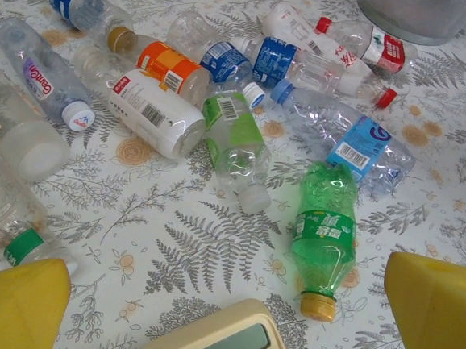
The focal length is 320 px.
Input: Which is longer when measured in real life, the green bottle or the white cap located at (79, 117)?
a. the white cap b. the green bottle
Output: b
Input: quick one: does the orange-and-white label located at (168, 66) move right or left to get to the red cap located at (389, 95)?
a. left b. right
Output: b
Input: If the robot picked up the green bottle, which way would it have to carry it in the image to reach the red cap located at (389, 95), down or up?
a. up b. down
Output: a
